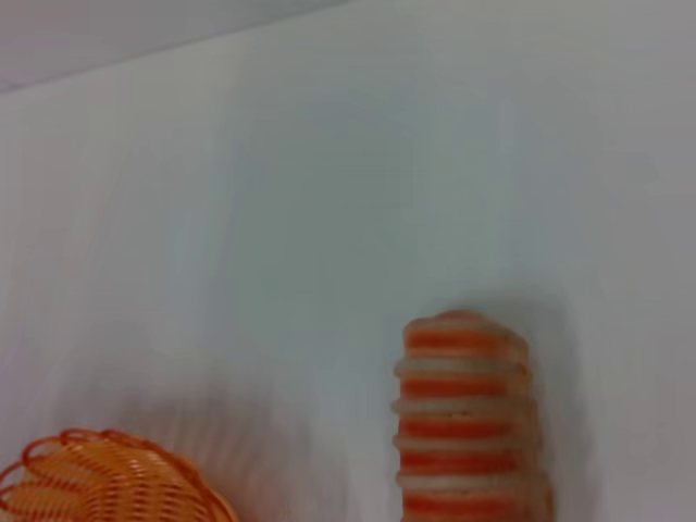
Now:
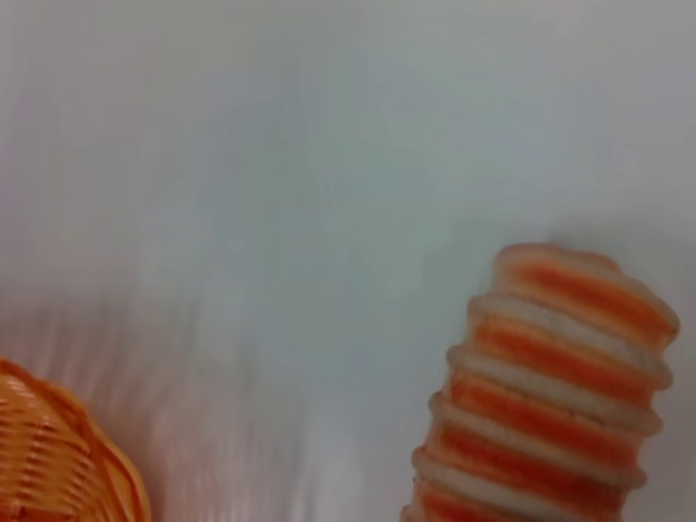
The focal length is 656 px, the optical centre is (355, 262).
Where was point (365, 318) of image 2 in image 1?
[383, 391]
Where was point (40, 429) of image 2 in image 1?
[171, 487]
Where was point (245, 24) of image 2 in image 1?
[289, 191]
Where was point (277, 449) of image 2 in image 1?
[331, 492]
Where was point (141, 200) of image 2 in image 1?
[229, 319]
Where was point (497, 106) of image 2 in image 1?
[458, 234]
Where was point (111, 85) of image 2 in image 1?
[205, 241]
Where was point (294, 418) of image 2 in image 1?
[340, 468]
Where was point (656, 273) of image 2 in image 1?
[573, 344]
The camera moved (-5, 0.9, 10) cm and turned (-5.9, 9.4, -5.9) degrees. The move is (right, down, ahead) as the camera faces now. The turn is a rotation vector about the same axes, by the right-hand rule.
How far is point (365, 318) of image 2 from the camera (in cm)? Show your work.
In image 1: (383, 391)
Lens distortion: small
With the camera's turn undone = (383, 391) rotated by (5.9, -9.4, 5.9) degrees = (266, 319)
Disparity in x = 266 - 365 = -99 px
Pixels from centre = 266 - 355 = -89 px
Depth = (focal length * move right - pixels from centre * move ahead) / disparity = (656 * (-5) - (-89) * 10) / (-99) = (-3280 - (-890)) / (-99) = -2390 / (-99) = 24.1 cm
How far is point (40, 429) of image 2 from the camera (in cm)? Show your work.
In image 1: (171, 487)
Lens distortion: small
With the camera's turn undone = (171, 487) rotated by (5.9, -9.4, 5.9) degrees = (36, 399)
Disparity in y = 399 - 429 = -30 px
Pixels from centre = 399 - 262 = 137 px
Depth = (focal length * move down - pixels from centre * move ahead) / disparity = (656 * 0.9 - 137 * 10) / (-30) = (590.4 - 1370) / (-30) = -779.6 / (-30) = 26.0 cm
